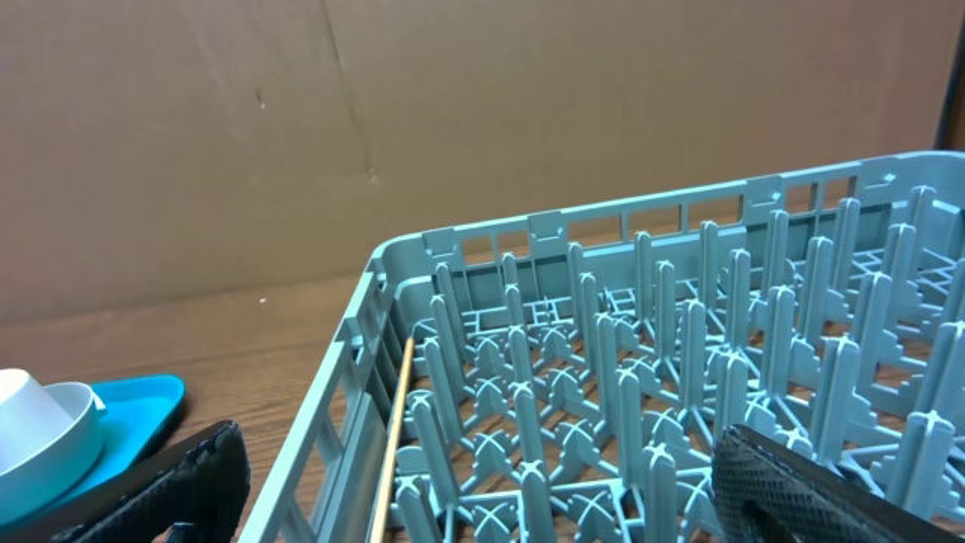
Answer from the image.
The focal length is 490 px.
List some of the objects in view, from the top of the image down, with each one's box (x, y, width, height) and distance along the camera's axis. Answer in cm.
1. light blue dish rack: [241, 152, 724, 389], 37.9 cm
2. wooden chopstick: [369, 338, 46, 205], 34.1 cm
3. blue tray: [5, 374, 180, 154], 44.0 cm
4. light blue bowl: [0, 383, 104, 142], 34.3 cm

